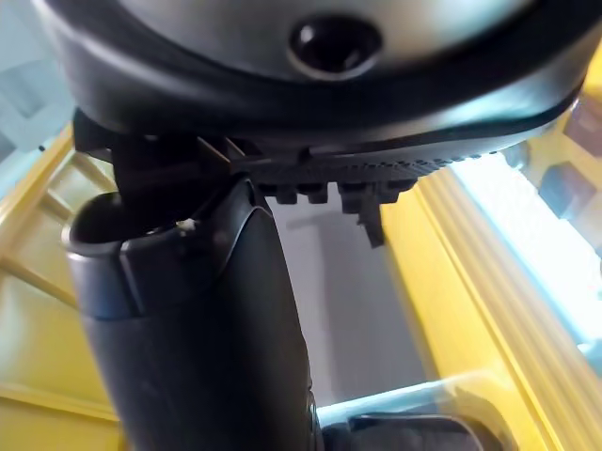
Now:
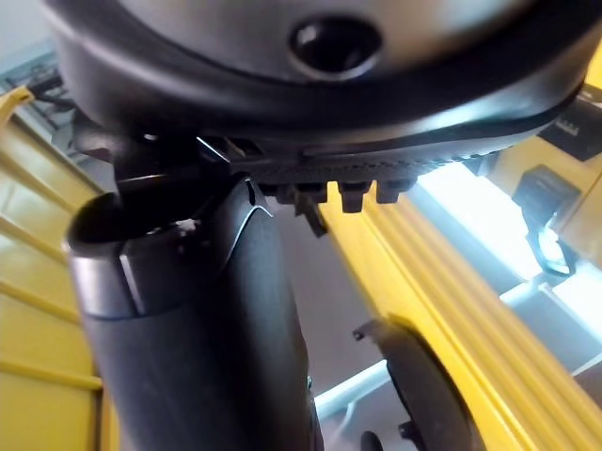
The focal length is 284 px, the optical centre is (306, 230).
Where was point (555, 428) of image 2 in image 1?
out of view
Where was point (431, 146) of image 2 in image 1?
on the gripper
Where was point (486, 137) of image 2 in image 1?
on the gripper
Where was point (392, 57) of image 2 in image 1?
on the gripper
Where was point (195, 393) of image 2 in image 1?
on the gripper
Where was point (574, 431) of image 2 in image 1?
out of view
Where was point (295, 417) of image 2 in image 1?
on the gripper
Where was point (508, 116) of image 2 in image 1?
on the gripper
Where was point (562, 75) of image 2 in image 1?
on the gripper
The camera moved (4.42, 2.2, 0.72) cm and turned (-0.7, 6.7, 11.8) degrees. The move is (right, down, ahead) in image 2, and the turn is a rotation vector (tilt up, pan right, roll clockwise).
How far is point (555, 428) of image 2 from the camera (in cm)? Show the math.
Match in image 1: out of view, so can't triangulate
Depth ≈ 14.5 cm
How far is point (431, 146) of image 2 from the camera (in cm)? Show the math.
Match in image 1: it moves with the camera, so can't triangulate
Depth ≈ 6.8 cm
